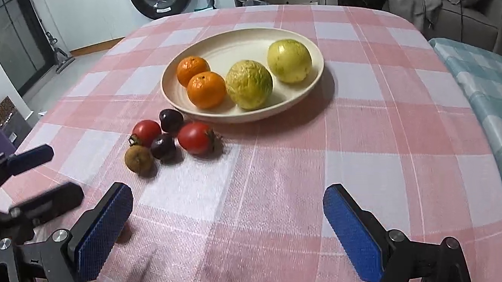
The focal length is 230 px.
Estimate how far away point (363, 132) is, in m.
0.19
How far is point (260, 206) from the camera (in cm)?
16.6
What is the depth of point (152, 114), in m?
0.27
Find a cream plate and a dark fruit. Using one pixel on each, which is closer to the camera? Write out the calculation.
Cream plate: at (222, 49), depth ≈ 34.2 cm
Dark fruit: at (163, 150), depth ≈ 20.6 cm
Depths: 20.6 < 34.2
Answer: dark fruit
